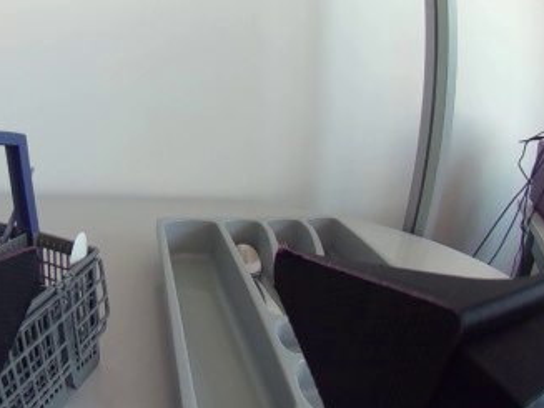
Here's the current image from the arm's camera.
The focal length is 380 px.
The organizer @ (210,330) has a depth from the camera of 384 millimeters.
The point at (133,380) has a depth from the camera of 292 millimeters.
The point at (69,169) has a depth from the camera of 709 millimeters.
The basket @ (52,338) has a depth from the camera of 214 millimeters.
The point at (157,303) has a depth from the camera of 415 millimeters.
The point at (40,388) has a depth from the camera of 204 millimeters.
